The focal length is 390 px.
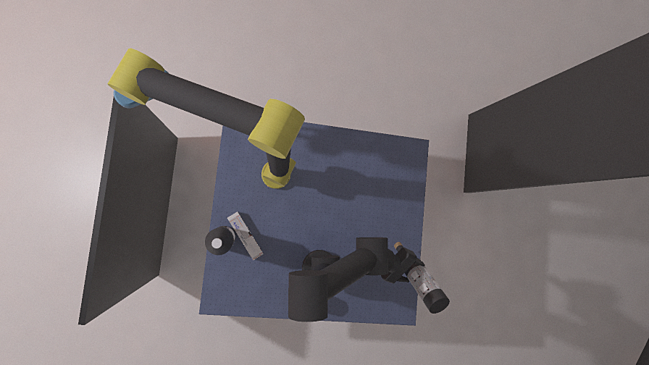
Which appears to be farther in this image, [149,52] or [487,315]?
[487,315]

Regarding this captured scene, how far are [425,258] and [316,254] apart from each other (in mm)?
1255

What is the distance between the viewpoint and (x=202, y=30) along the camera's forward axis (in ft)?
7.834

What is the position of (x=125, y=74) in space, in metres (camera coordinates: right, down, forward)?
(-0.433, -0.236, 0.843)

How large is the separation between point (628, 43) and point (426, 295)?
4.251ft

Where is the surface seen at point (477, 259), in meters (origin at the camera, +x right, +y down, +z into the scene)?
(1.031, 0.519, 2.608)

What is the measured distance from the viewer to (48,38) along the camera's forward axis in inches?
87.48

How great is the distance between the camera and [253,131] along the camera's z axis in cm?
78.1

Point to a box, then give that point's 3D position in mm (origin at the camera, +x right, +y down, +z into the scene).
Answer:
(245, 235), at (-300, 202, 1468)

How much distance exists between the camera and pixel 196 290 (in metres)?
2.264

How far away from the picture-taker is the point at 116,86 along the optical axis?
83.8 centimetres

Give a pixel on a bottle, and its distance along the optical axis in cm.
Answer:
(220, 240), 118.8 cm

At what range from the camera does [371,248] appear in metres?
1.216

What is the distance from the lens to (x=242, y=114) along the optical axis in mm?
790

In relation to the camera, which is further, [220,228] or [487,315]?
[487,315]

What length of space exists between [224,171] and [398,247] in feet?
2.415

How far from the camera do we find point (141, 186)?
1680mm

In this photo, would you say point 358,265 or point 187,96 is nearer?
point 187,96

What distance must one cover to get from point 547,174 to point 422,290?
103.3 centimetres
